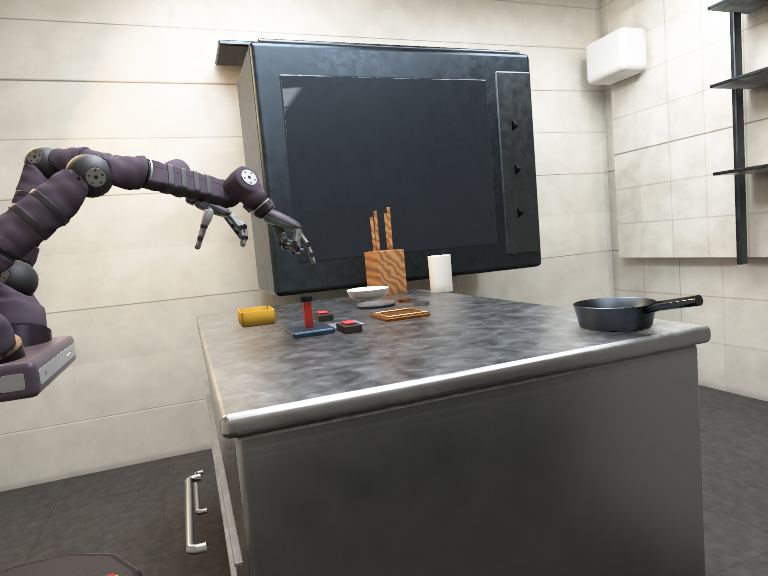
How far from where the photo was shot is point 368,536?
0.92 metres

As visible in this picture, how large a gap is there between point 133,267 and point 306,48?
1.50m

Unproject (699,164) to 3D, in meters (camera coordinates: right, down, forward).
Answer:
(1.933, -0.756, 3.271)

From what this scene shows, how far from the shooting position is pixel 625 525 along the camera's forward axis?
113.1cm

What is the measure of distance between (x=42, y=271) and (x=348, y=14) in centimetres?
230.2

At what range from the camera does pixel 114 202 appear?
290.2cm

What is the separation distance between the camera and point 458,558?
0.99 meters

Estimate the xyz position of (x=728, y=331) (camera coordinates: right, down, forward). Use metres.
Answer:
(2.130, 0.269, 3.301)

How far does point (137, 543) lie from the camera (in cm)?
215.3

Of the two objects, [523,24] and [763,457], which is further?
[523,24]

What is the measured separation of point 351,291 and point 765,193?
239.9 cm

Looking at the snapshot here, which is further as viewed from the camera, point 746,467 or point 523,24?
point 523,24

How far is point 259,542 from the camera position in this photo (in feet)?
2.81

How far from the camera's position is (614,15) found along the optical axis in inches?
151.51

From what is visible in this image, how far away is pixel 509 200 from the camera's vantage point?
2.98m

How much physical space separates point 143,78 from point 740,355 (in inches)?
150.71

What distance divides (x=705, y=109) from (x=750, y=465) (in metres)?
2.05

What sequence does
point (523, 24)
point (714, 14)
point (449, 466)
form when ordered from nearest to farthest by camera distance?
point (449, 466)
point (714, 14)
point (523, 24)

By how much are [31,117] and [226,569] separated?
2.41 m

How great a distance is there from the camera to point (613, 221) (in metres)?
4.08

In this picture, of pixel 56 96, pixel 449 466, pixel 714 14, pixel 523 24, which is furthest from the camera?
pixel 523 24

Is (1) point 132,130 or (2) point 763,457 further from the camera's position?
(1) point 132,130

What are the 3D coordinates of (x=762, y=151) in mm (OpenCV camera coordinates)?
(2066, -745, 2915)
